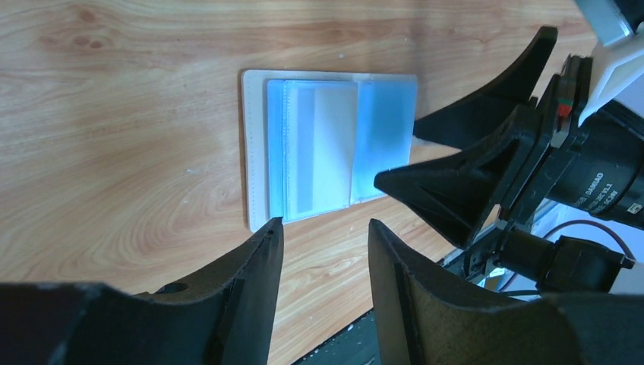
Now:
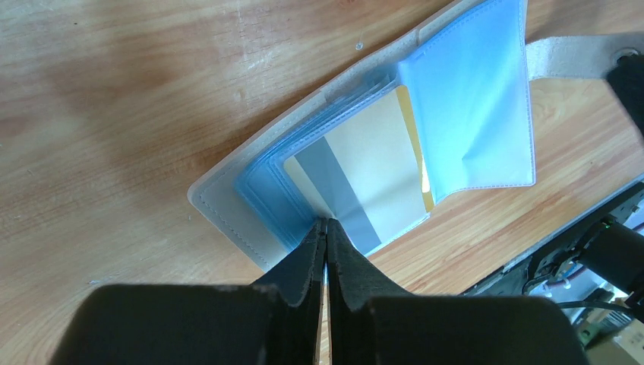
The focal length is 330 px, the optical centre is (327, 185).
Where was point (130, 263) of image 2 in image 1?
[210, 162]
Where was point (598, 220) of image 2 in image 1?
[506, 228]
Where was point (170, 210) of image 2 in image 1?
[240, 129]
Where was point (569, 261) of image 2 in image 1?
[493, 262]
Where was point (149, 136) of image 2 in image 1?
[240, 80]
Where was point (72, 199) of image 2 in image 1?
[197, 107]
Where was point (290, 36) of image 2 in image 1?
[310, 43]
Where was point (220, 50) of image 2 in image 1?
[279, 43]
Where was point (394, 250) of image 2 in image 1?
[363, 210]
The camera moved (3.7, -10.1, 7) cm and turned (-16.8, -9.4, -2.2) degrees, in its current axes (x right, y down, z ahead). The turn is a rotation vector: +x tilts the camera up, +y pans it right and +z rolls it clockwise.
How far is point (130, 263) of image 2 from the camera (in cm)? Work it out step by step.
Match in image 1: (210, 162)
Lens distortion: small
Corrected for the turn = (210, 162) rotated by (16.8, 9.4, 2.2) degrees = (266, 59)
Shift in y = 59 - 263 = -204 px
Pixels from centre = 59 - 185 = -126 px
Depth = (focal length · move down - pixels from centre · move ahead) / shift = (330 · (-10.1) - (-126) · 7) / (-204) = (-3333 - (-882)) / (-204) = -2451 / (-204) = 12.0 cm
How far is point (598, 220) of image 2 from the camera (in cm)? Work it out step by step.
Match in image 1: (506, 228)
Lens distortion: small
Corrected for the turn = (506, 228) rotated by (16.8, 9.4, 2.2) degrees = (584, 138)
Shift in y = 138 - 220 = -82 px
Pixels from centre = 138 - 185 = -47 px
Depth = (focal length · move down - pixels from centre · move ahead) / shift = (330 · (-10.1) - (-47) · 7) / (-82) = (-3333 - (-329)) / (-82) = -3004 / (-82) = 36.6 cm
